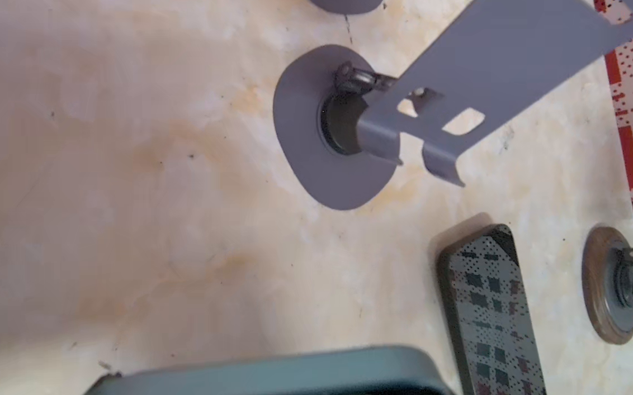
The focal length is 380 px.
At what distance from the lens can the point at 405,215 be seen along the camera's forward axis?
234mm

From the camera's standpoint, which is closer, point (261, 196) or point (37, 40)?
point (37, 40)

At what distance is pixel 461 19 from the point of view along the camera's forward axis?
0.12 metres

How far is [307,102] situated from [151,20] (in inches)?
3.28

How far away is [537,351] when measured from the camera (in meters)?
0.29

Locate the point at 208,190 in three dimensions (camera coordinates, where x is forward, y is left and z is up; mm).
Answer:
(162, 48, 3)

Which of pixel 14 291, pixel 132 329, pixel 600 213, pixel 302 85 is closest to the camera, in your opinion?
pixel 14 291

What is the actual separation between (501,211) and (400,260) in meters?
0.11

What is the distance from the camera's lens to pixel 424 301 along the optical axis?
0.781 ft

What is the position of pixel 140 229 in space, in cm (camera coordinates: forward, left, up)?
(14.4, 7.1, -1.2)

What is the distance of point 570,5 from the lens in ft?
0.41

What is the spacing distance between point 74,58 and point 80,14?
0.02 meters

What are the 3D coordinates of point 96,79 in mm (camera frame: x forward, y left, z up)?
(138, 88, 44)

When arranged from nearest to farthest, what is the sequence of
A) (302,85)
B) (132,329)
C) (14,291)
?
(14,291) → (132,329) → (302,85)

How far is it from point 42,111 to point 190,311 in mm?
93

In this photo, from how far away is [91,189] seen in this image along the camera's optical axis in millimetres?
134

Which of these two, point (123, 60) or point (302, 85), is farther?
point (302, 85)

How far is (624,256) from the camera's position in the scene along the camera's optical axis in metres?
0.36

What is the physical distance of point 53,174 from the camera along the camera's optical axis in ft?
0.42

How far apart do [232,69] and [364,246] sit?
11.1 centimetres

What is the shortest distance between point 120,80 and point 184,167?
42 millimetres

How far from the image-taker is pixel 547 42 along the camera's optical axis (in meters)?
0.13

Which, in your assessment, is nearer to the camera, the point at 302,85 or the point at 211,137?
the point at 211,137
